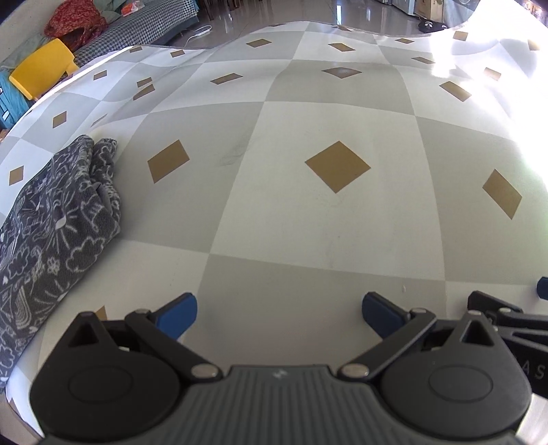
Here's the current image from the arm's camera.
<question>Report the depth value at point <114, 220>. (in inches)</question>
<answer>7.0 inches from the camera.</answer>
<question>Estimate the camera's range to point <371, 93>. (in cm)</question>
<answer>The depth is 25.5 centimetres.</answer>
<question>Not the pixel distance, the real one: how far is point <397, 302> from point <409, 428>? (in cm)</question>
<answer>Just about 12.2 centimetres.</answer>
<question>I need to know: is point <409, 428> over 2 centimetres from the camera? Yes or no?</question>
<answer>yes</answer>
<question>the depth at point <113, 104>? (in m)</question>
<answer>It's 0.466 metres away.</answer>
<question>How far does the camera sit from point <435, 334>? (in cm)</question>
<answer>8.0 centimetres, roughly.</answer>
